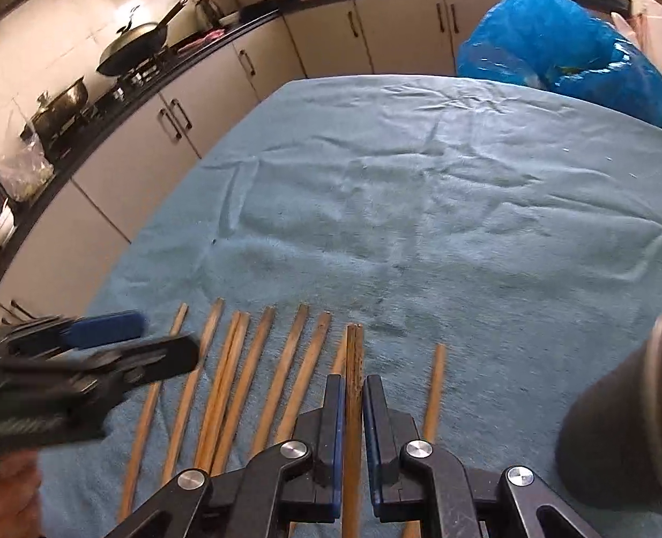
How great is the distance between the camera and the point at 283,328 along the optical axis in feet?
0.71

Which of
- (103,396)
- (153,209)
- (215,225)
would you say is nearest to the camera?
(103,396)

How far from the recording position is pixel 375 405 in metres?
0.10

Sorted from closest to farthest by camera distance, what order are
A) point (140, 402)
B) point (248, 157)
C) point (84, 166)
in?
point (140, 402), point (248, 157), point (84, 166)

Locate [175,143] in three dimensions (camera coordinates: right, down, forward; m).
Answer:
(-0.526, -0.430, 0.967)

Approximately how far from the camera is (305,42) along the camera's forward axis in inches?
50.58

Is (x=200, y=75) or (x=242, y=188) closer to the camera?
(x=242, y=188)

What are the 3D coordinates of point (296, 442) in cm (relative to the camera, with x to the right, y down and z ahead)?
(-1.0, 4.5, 7.8)

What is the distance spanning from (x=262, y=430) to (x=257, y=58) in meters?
1.42

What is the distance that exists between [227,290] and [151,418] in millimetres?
117

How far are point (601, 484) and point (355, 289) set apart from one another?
18.7 cm

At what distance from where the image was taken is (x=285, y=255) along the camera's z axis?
9.96 inches

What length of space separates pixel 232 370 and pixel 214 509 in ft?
0.50

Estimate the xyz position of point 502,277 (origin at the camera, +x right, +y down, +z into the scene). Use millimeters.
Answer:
(110, 4, 191)

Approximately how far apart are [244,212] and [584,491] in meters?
0.33

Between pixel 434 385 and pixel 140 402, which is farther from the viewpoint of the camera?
pixel 140 402

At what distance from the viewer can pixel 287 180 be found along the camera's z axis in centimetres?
31.2

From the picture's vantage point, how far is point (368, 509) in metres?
0.14

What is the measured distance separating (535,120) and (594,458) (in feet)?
1.07

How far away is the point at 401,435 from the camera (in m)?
0.08

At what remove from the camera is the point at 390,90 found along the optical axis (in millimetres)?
379

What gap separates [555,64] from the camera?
441 millimetres

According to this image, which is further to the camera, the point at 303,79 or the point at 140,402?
the point at 303,79
